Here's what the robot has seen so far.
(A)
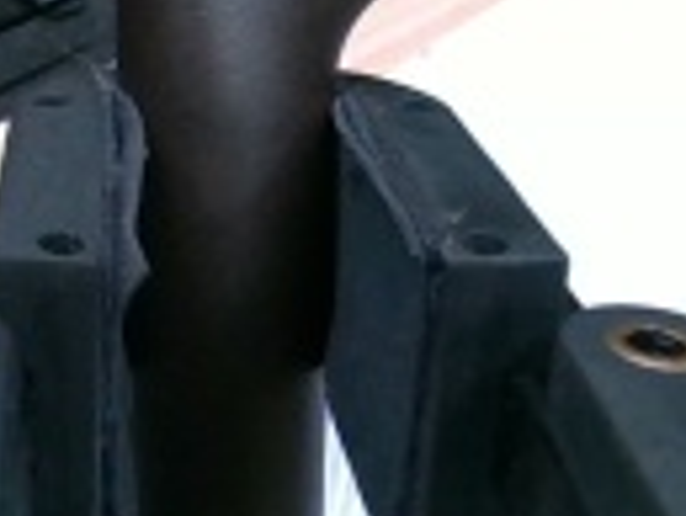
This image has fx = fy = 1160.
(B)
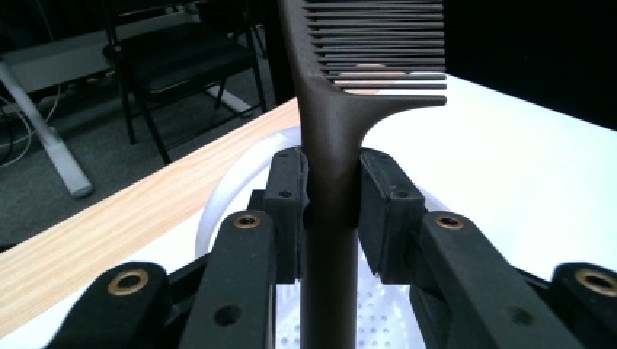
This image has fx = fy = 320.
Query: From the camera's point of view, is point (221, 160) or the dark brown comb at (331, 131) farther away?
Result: point (221, 160)
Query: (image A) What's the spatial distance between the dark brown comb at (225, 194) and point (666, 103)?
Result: 35.7 cm
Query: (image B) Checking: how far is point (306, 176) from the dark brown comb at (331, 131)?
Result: 1.6 cm
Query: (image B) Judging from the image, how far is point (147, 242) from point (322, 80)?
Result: 24.6 cm
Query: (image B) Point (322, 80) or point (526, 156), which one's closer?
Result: point (322, 80)
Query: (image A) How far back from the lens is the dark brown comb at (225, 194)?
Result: 10.0 cm
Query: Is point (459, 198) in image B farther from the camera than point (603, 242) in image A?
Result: no
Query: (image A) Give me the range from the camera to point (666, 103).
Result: 43.2 cm
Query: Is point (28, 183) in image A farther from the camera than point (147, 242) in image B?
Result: no
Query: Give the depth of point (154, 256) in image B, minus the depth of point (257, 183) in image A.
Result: 14.5 cm
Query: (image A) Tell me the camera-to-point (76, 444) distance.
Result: 8.1 cm
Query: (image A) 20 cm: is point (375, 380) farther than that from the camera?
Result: no
